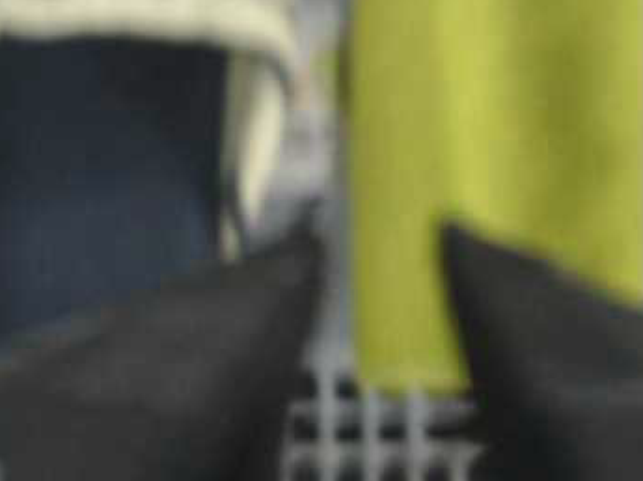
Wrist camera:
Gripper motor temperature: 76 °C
If you measured straight from point (x=49, y=123) to point (x=519, y=198) with a ruler, what would you get? [cm] Tell me briefly. -> Between point (x=49, y=123) and point (x=519, y=198), the distance is 12.4 centimeters.
Tell me the distance from the viewpoint to point (x=519, y=198). [cm] Tell me briefly. -> By my estimate, point (x=519, y=198) is 29.9 centimeters from the camera.
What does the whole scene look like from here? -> Two dark, pointed gripper fingers reach in from the lower corners of a blurry view. A smooth yellow-green item that looks like fabric hangs on the right, and a dark navy item with a cream border is on the left. Between the fingers at the bottom there is a light grid with dark gaps, and the background is greyish.
Work out how far the yellow cloth at (x=504, y=53) is from point (x=109, y=159). [cm] Answer in a sentence. -> The actual distance between the yellow cloth at (x=504, y=53) and point (x=109, y=159) is close to 10.6 centimeters.
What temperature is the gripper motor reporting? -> 76 °C
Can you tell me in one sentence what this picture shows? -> It is a blurry close-up of two dark gripper fingers in front of a yellow-green, cloth-like item and a dark navy item with cream edging, with a pale grid below.
